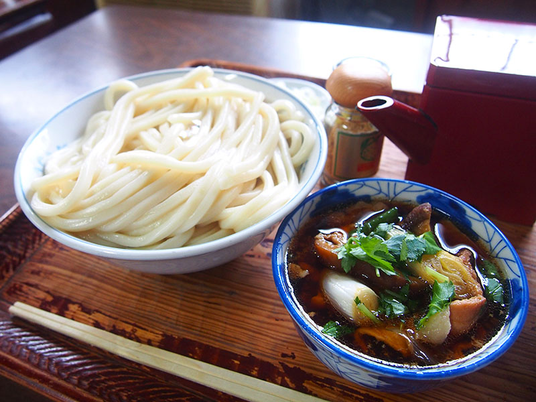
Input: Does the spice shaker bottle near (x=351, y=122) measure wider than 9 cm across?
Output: no
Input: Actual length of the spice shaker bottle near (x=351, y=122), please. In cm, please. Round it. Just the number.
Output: 9
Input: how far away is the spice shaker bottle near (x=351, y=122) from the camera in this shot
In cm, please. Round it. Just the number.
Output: 39
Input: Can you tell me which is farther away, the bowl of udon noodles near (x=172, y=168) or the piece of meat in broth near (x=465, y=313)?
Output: bowl of udon noodles
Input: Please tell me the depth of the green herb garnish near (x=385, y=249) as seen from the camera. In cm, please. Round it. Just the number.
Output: 30
